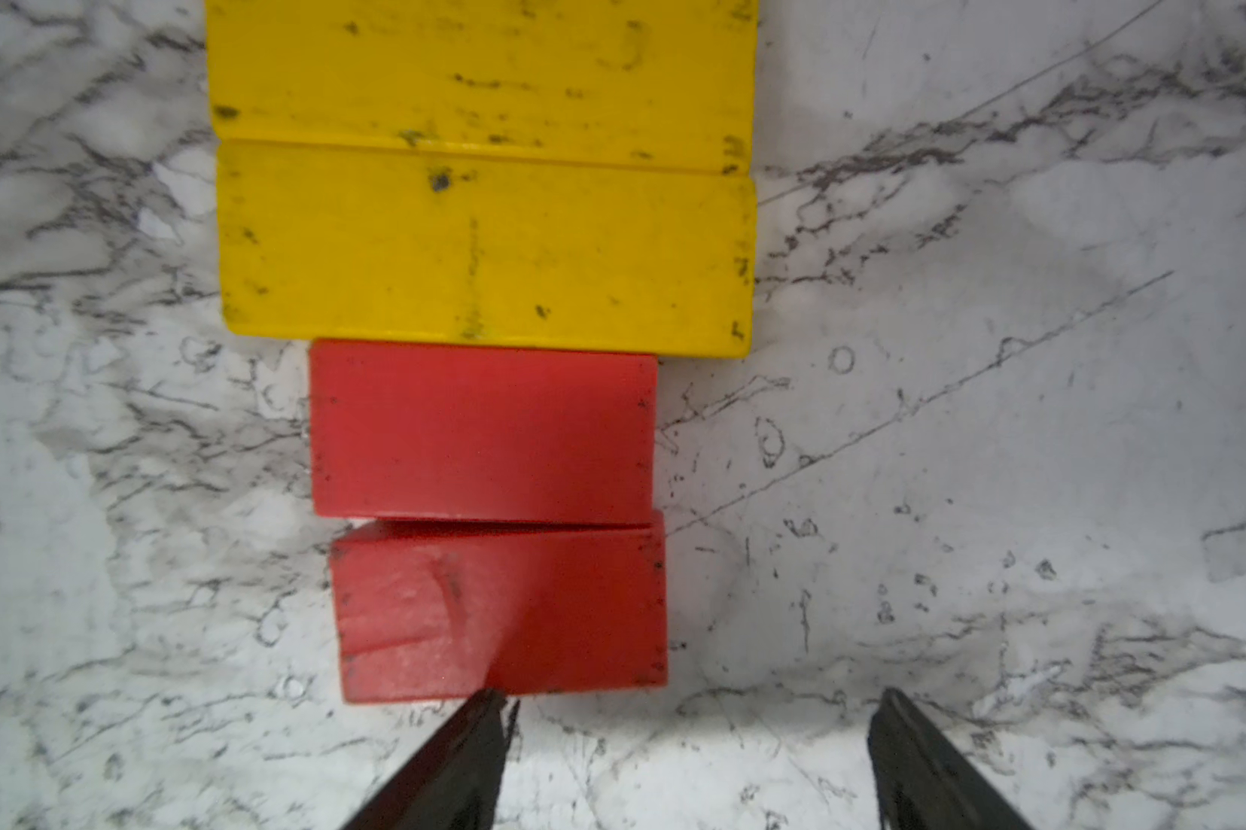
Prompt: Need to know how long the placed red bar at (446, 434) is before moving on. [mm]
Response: 60

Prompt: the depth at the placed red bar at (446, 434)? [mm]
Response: 90

